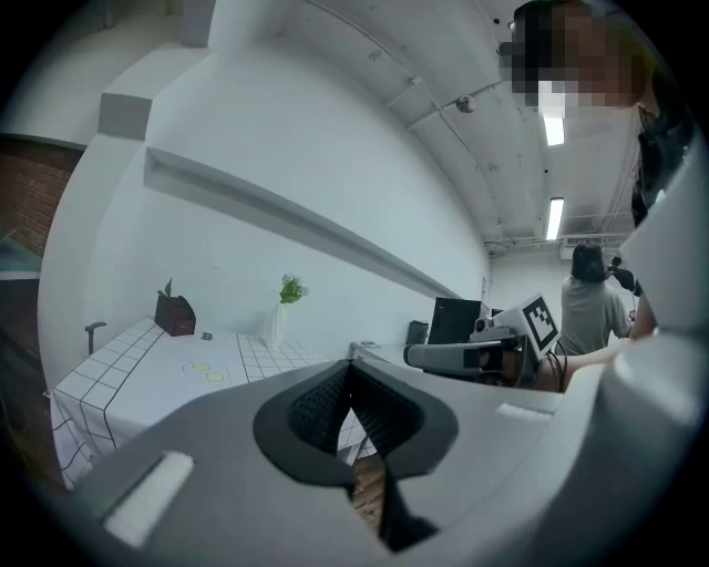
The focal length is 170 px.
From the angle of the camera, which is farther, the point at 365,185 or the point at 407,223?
the point at 407,223

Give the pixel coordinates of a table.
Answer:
[110,382]

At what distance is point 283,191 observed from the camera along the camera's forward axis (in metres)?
0.765

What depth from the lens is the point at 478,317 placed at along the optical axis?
94.9 centimetres

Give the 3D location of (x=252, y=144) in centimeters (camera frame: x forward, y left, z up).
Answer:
(64.3, 51.5, 70.4)

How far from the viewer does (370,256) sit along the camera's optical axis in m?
1.333

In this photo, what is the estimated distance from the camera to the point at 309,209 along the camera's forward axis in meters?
0.860

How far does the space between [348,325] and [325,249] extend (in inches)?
22.49

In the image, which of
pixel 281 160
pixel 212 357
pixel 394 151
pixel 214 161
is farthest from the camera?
pixel 394 151

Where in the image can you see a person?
[586,305]

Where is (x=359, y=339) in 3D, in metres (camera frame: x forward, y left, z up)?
(1.278, -0.061, -0.470)

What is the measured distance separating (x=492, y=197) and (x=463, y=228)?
0.879 m

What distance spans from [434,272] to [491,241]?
10.014 ft

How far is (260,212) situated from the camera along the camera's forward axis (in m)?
0.845

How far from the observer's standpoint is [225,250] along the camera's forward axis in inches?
29.33

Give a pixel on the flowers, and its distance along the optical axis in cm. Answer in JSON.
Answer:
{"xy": [290, 290], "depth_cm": 71.7}

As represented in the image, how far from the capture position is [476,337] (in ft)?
0.638

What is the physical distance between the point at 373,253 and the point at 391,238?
0.182m

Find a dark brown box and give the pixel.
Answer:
[175, 313]

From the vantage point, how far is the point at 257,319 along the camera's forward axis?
84.6 cm

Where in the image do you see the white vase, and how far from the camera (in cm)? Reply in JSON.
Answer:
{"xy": [274, 328], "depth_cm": 67.4}

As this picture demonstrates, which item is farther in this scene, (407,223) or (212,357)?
(407,223)
